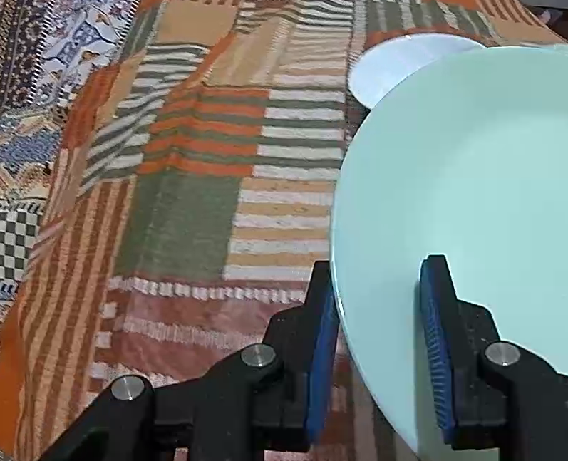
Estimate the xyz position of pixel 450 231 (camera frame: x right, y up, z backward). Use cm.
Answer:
(5.2, -0.1, -13.1)

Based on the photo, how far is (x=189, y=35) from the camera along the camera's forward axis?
591 mm

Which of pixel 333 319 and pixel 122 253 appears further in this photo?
pixel 122 253

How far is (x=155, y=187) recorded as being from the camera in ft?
1.199

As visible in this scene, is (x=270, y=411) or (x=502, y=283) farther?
(x=502, y=283)

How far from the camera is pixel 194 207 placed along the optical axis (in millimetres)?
354

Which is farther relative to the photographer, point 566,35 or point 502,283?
point 566,35

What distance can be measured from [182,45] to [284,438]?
60.2 cm

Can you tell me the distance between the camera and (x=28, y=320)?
35.2cm

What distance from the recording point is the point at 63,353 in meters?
0.320

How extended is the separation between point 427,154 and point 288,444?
9.9 cm

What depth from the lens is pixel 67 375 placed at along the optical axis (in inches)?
12.08

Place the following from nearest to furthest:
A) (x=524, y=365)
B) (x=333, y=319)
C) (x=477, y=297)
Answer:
(x=524, y=365) → (x=333, y=319) → (x=477, y=297)

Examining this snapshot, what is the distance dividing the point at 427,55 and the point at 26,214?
533 mm

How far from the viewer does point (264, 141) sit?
1.293 ft

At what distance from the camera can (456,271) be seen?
12.8 centimetres

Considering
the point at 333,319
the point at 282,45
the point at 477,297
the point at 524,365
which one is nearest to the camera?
the point at 524,365

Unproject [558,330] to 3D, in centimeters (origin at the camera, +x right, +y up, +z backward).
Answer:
(8.8, -3.7, -12.3)

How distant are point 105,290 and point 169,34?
42.0 cm

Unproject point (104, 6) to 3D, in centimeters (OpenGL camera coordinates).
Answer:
(-36.0, 39.2, -69.8)

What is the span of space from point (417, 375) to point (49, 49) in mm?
846

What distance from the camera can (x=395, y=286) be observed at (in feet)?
0.379

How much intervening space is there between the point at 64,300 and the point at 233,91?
26.2cm
